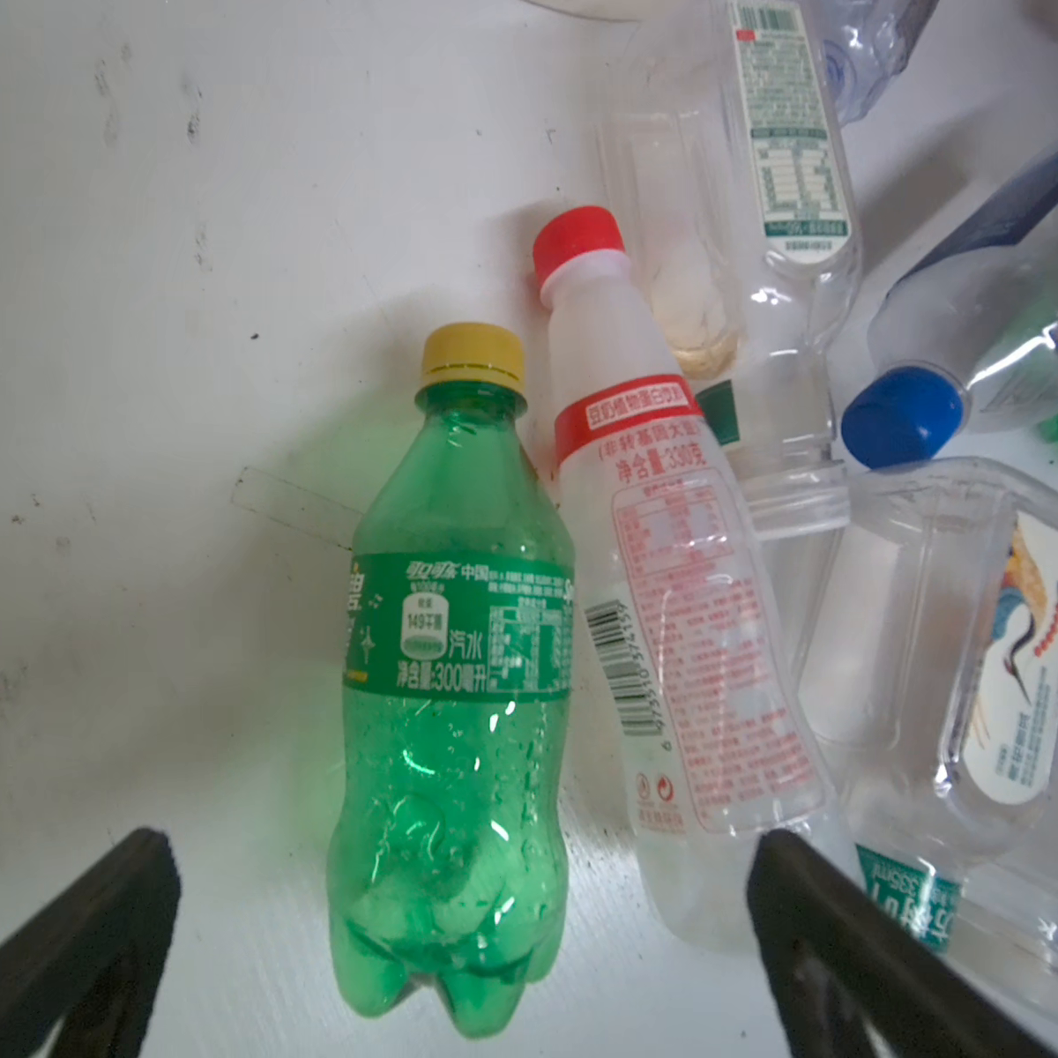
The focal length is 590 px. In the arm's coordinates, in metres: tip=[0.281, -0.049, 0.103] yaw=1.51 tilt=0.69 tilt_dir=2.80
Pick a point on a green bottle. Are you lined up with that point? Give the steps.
Green bottle: at (446, 861)
Going straight down, the gripper lands at: (427, 801)
Gap right in the picture ≈ 0.005 m
Gap up in the picture ≈ -0.012 m
Picture right, in the arm's axes = (cos(yaw), sin(yaw)) = (cos(1.51), sin(1.51)) = (0.061, 0.998)
Picture up, in the arm's axes = (-sin(yaw), cos(yaw)) = (-0.998, 0.061)
Move = gap right × picture right + gap up × picture up = 0.005 × (0.061, 0.998) + (-0.012) × (-0.998, 0.061) = (0.012, 0.004) m
New position = tip + move = (0.281, -0.049) + (0.012, 0.004) = (0.293, -0.045) m
Length of the move = √(0.012² + 0.004²) = 0.013 m
Lined up (within 0.02 m)? 0.013 < 0.02, so yes
